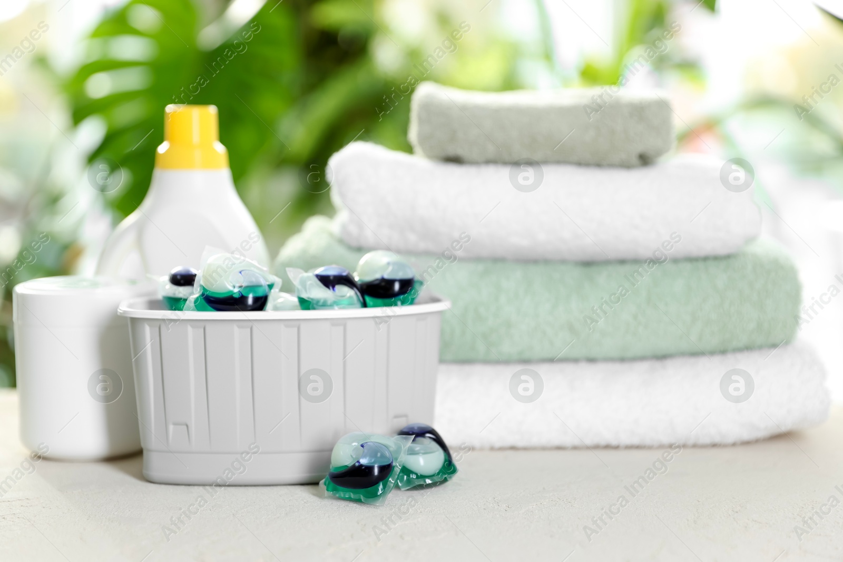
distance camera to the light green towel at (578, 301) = 0.711 m.
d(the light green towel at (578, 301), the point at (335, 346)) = 0.177 m.
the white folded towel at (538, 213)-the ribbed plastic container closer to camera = The ribbed plastic container.
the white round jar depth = 0.655 m.
